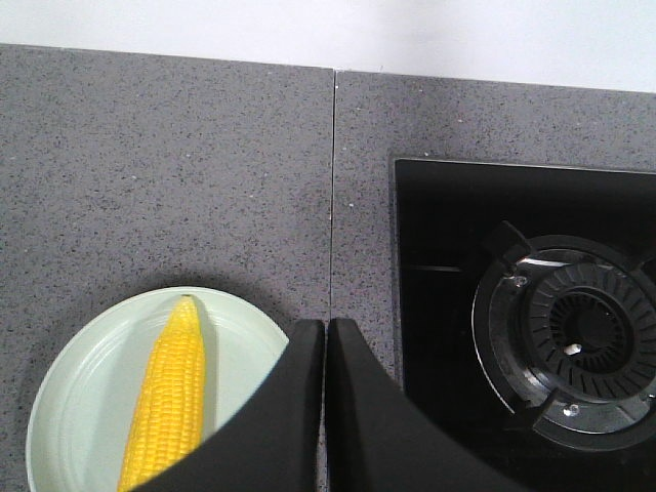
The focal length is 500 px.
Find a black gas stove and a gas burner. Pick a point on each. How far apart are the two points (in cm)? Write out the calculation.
Black gas stove: pixel (527, 271), depth ≈ 43.2 cm
Gas burner: pixel (564, 315), depth ≈ 40.9 cm
Offset across the image ≈ 3.9 cm
Depth offset = 43.2 - 40.9 = 2.3 cm
Total distance = √(offset across the image² + depth offset²) = √(3.9² + 2.3²) = 4.5 cm
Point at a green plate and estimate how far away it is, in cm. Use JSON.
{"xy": [83, 409], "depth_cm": 36.8}
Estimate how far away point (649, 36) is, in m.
0.48
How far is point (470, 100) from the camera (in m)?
0.52
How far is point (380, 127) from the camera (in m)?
0.50
